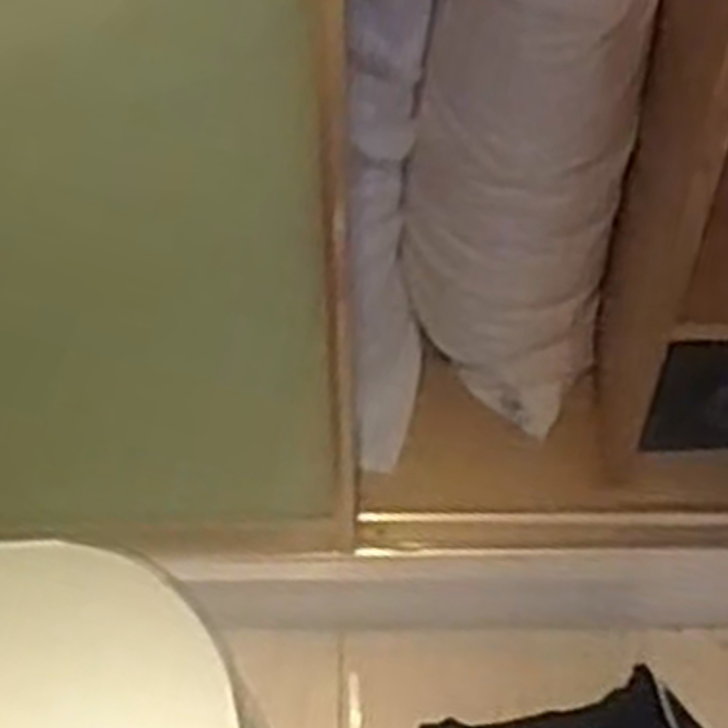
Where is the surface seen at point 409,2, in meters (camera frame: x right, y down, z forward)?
(0.033, -0.268, 1.056)

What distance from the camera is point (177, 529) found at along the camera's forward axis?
1.496 meters

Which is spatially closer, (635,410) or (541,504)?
(635,410)

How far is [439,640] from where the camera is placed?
1518mm

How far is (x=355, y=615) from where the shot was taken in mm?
1503

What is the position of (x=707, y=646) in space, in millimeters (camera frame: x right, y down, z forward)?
(364, 299, 1516)

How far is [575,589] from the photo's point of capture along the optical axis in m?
1.520

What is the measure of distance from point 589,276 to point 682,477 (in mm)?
245

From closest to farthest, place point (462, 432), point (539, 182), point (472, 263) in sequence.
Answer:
point (539, 182) → point (472, 263) → point (462, 432)

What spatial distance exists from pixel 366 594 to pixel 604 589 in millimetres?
252

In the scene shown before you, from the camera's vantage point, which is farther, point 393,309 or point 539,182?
point 393,309

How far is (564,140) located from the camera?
1.217m

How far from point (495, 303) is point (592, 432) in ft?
0.767

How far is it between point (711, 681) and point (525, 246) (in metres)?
0.514

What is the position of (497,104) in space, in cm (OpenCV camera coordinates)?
(11.4, -22.1, 121.4)

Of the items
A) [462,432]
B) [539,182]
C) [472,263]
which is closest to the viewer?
[539,182]

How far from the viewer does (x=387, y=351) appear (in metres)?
1.539

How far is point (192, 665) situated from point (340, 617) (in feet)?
1.859

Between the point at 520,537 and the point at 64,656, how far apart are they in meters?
0.660

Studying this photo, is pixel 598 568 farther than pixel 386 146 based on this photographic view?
Yes

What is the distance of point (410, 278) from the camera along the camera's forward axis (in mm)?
1488

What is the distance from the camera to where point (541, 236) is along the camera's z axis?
1349 mm

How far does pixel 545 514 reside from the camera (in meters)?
1.519
